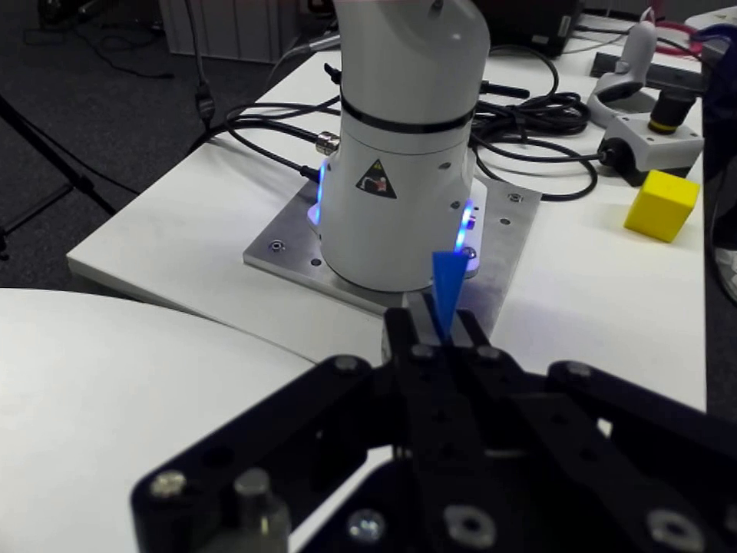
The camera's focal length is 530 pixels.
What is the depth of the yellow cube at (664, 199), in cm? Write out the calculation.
True size ≈ 6.9 cm
Edges: (650, 237), (673, 175)
Size in the image = √((673 - 650)² + (237 - 175)²) = 66 px
Distance from the camera = focal length × true size / size in the image = 530 × 6.9 / 66 = 55.4 cm
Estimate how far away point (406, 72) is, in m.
0.36
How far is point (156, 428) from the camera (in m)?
0.41
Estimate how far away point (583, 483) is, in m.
0.08
